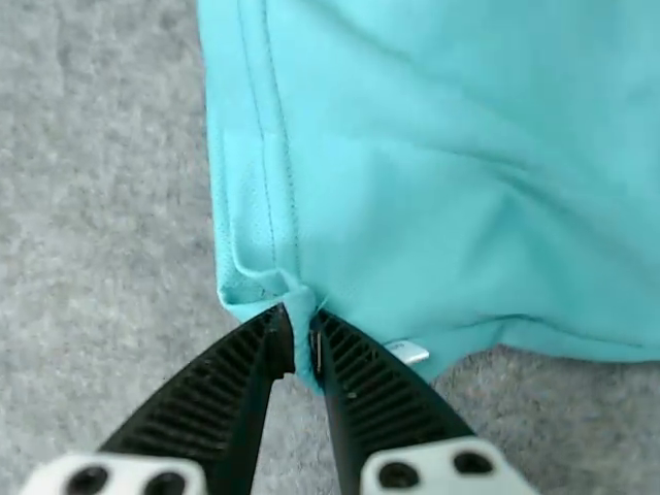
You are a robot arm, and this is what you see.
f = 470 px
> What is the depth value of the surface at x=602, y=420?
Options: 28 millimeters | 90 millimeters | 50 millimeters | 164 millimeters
164 millimeters
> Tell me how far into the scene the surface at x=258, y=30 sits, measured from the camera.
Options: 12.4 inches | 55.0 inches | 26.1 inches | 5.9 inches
5.9 inches
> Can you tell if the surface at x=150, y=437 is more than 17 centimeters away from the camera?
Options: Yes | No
No
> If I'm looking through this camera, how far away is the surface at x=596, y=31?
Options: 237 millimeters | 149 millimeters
149 millimeters
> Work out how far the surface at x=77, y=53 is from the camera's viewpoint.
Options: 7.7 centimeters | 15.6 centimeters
15.6 centimeters
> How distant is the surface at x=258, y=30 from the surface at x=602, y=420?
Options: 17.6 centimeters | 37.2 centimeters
17.6 centimeters
